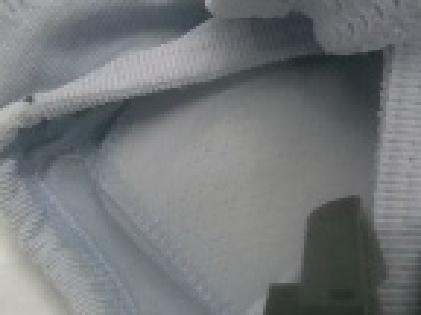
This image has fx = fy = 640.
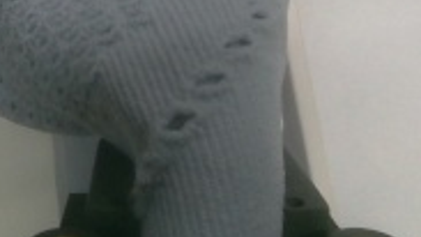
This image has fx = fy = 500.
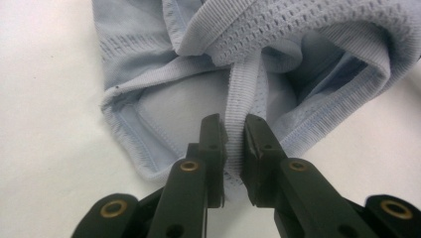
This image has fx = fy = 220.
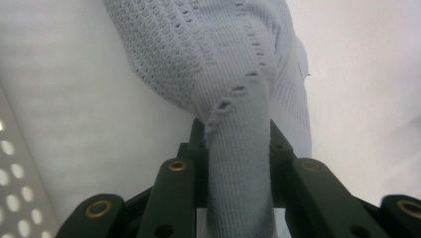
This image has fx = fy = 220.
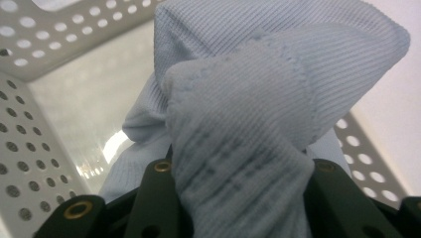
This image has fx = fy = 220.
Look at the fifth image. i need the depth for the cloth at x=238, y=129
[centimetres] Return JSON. {"result_cm": 6.1}
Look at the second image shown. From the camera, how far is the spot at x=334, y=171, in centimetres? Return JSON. {"result_cm": 25.7}
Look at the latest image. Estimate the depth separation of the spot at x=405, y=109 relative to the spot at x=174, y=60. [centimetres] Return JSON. {"result_cm": 15.4}
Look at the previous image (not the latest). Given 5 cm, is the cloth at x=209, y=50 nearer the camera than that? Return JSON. {"result": false}
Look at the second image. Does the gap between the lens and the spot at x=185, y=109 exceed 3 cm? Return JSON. {"result": true}
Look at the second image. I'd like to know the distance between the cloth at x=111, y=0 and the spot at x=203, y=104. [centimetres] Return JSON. {"result_cm": 2.3}
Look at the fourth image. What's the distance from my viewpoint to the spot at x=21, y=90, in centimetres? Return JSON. {"result_cm": 15.0}
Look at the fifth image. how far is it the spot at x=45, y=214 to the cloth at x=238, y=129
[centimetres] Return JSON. {"result_cm": 14.4}
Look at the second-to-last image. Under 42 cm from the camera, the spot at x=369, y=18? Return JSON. {"result": true}
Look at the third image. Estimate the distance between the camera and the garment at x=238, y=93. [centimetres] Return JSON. {"result_cm": 10.0}
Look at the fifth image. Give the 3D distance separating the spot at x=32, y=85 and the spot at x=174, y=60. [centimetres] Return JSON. {"result_cm": 18.4}
